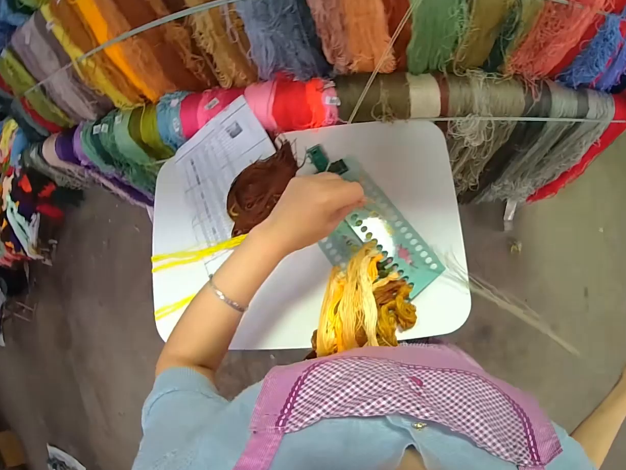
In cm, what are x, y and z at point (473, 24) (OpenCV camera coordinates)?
(21.8, -31.9, 34.3)

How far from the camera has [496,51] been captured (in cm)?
39.7

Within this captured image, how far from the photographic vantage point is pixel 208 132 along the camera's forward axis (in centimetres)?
57.7

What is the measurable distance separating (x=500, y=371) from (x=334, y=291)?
1.170 metres

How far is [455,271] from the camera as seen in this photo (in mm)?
469

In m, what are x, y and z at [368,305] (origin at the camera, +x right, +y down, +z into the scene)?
(0.081, 0.105, 0.457)

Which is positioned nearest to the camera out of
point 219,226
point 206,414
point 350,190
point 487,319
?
point 206,414

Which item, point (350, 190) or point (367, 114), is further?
point (367, 114)

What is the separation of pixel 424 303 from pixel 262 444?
0.356 meters

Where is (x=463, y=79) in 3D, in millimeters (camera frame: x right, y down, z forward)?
(248, -277, 452)

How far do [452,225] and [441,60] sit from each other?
11.38 inches

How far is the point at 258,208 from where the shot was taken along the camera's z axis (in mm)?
526

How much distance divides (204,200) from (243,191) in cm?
11.3

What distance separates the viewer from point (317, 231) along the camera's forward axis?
1.207 feet

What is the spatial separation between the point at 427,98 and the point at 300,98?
0.220 meters

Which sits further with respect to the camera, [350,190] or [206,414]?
[350,190]

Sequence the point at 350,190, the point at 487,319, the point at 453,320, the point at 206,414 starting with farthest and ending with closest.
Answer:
the point at 487,319, the point at 453,320, the point at 350,190, the point at 206,414

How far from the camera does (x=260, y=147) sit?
0.560 m

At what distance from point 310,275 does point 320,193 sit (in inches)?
7.58

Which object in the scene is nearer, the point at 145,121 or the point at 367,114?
the point at 367,114

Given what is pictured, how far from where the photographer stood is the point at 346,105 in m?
0.515

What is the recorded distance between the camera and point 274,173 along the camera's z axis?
1.711ft

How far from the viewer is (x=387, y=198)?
508 millimetres
